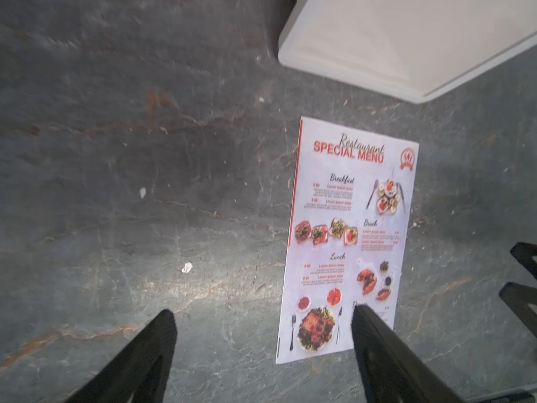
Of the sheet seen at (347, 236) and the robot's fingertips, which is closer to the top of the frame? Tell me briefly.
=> The sheet seen at (347, 236) is closer to the top edge than the robot's fingertips.
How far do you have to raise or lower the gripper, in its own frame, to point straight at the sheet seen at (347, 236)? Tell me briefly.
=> It's 1.7 in down.
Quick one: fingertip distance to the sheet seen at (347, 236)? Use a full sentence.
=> Measured at the fingertips, my distance to the sheet seen at (347, 236) is 5.9 in.
